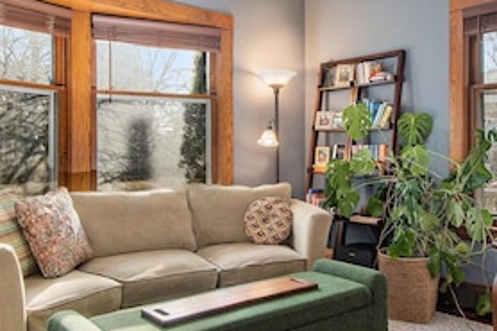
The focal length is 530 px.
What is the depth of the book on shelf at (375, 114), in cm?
433.6
